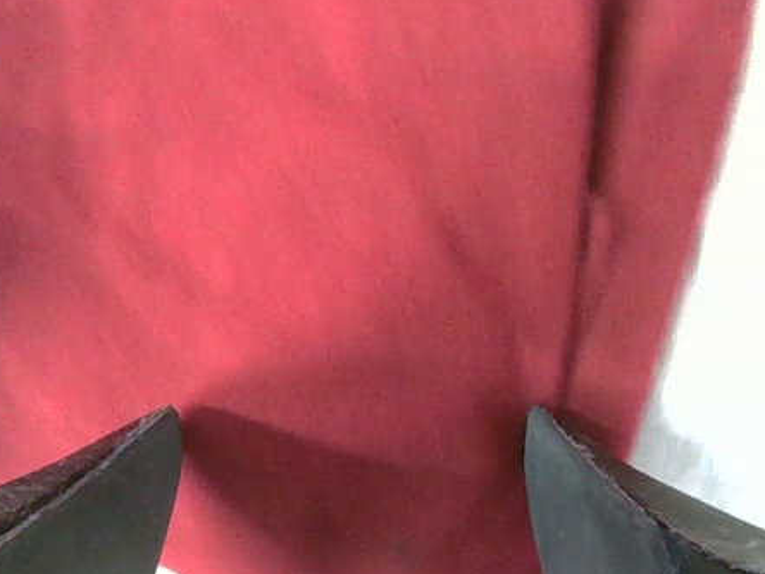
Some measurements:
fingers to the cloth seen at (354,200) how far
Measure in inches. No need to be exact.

2 inches

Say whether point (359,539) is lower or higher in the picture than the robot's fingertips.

lower

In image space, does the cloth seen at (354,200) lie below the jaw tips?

no

